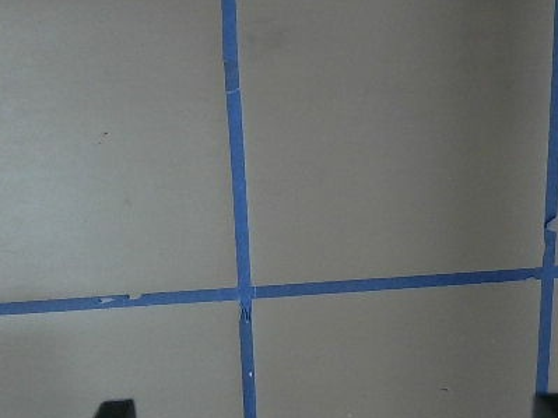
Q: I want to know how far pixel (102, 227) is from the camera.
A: I'd say 48.3 cm.
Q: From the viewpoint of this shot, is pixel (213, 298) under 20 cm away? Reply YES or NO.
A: NO
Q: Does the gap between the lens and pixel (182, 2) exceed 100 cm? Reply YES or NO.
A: NO
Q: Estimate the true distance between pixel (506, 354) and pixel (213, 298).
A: Close to 24.0 cm.
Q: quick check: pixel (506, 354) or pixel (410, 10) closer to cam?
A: Pixel (410, 10), it seems.
